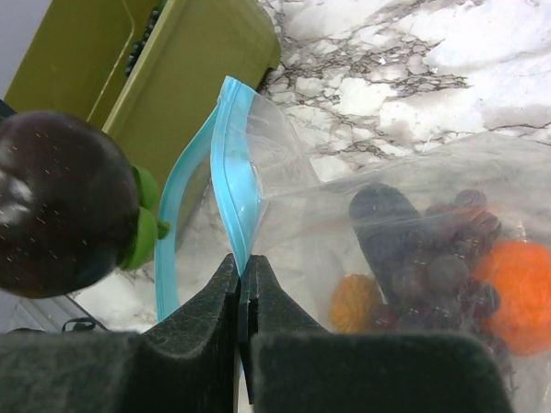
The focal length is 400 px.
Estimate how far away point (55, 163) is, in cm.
11.8
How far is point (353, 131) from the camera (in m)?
0.396
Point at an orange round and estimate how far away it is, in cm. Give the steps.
Location: (521, 266)
Edges: (510, 240), (535, 352)
Size in the image = √((535 − 510)² + (352 − 240)²) = 115 px
True size ≈ 7.6 cm
Depth = focal length × true size / size in the image = 400 × 7.6 / 115 = 26.4 cm
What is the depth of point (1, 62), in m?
0.583
